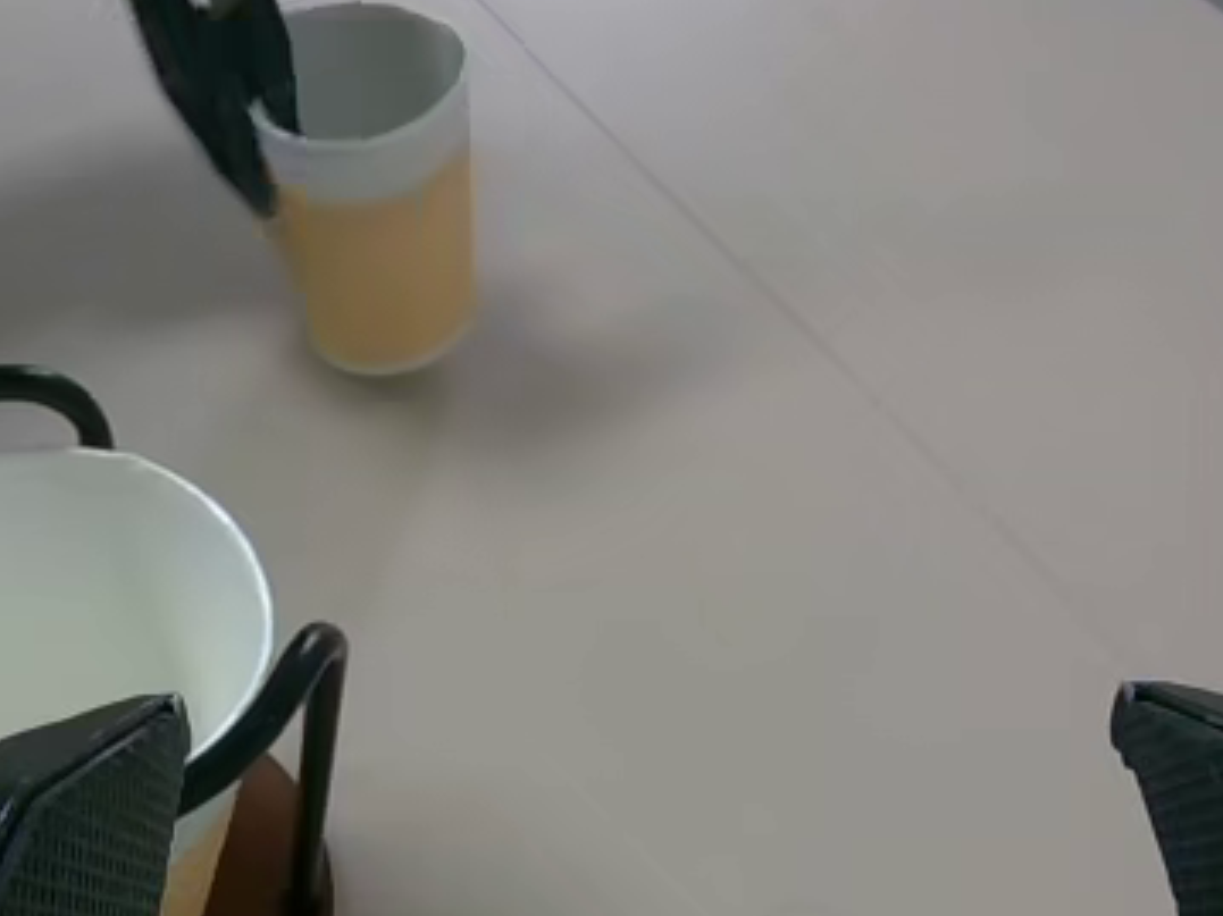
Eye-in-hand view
wondering how long the cup at (369,171) is
In centimeters, please. A rough figure will do. Tell me briefly.

Measured along its longest side, the cup at (369,171) is about 10 centimeters.

What depth does the camera see the cup at (369,171) at? In centimeters, please. A rough figure will do. Tell me briefly.

The distance between the lens and the cup at (369,171) is 35 centimeters.

How wide is the cup at (369,171) from the gripper's point of view? In centimeters, please. A rough figure will do. Tell me briefly.

Side to side, the width of the cup at (369,171) is about 5 centimeters.

